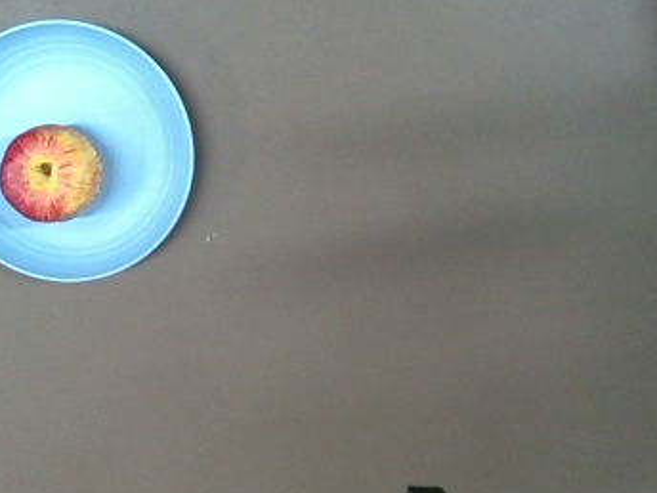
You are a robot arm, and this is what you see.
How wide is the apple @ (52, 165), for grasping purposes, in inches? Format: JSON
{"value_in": 2.8}
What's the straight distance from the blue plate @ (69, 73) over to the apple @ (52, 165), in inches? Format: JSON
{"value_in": 3.4}
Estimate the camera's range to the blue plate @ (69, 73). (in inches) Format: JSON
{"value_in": 22.3}
